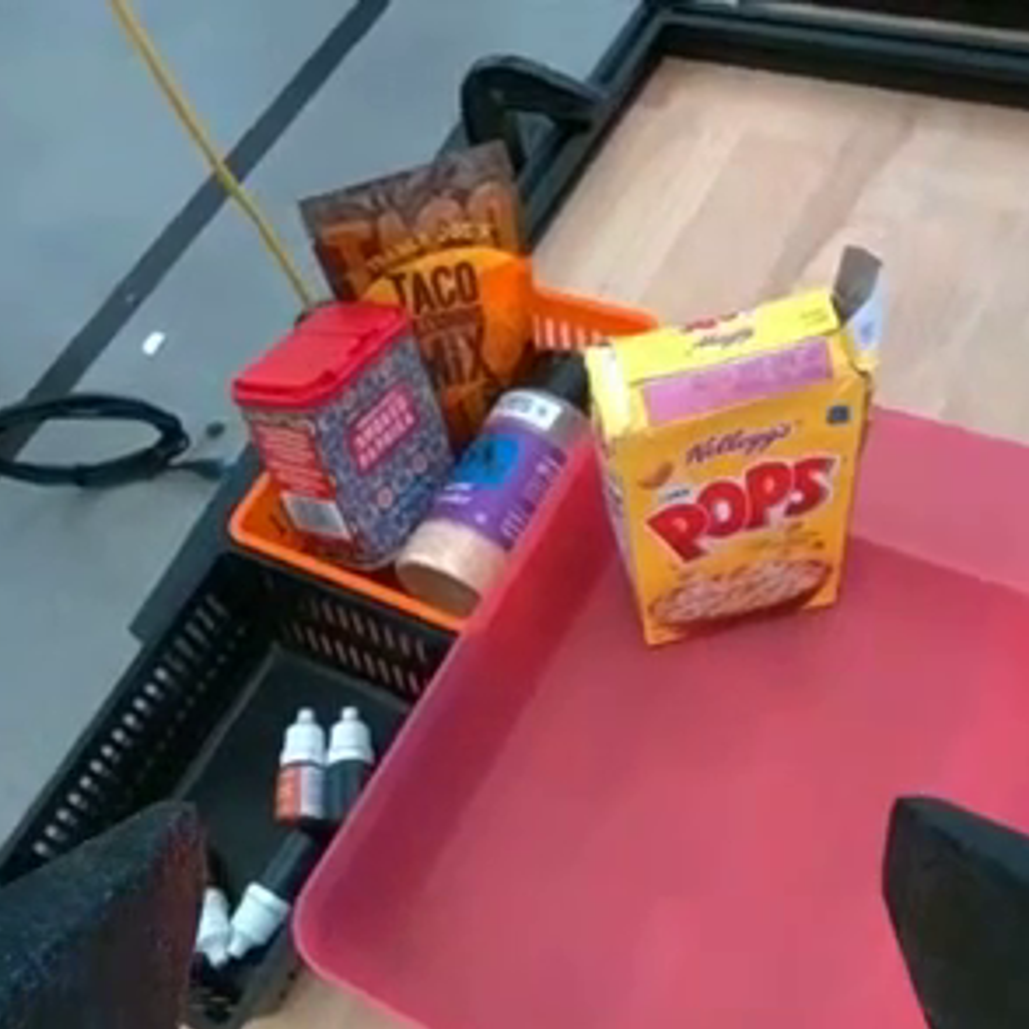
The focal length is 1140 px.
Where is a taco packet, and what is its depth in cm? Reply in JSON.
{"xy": [421, 246], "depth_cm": 42.3}
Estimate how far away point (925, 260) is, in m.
0.493
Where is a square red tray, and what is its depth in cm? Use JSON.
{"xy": [806, 915], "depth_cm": 37.3}
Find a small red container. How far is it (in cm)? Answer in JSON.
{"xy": [344, 418], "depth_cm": 40.7}
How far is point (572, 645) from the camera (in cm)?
43.8
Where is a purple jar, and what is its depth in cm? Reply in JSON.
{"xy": [491, 509], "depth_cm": 42.0}
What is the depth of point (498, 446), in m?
0.431
